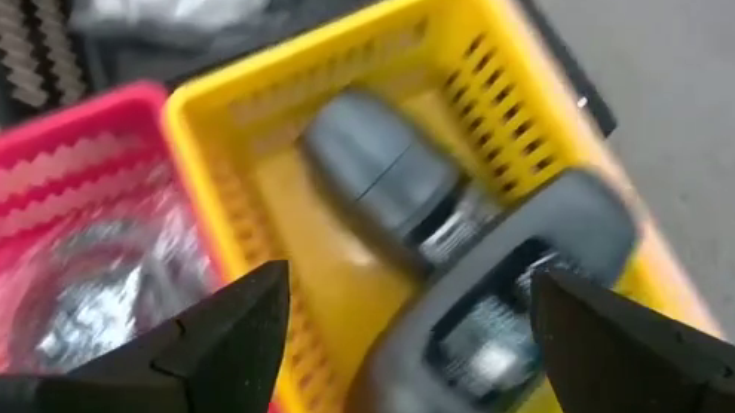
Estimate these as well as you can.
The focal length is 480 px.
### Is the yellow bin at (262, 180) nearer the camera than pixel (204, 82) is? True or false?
false

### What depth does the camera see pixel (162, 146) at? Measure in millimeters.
176 mm or so.

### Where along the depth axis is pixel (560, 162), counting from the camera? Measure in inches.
Pixel (560, 162) sits about 6.3 in away.

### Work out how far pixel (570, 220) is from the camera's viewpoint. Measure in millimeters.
The depth is 135 mm.

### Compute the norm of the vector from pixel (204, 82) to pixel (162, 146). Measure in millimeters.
Best guess: 37 mm.

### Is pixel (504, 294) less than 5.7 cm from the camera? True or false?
false

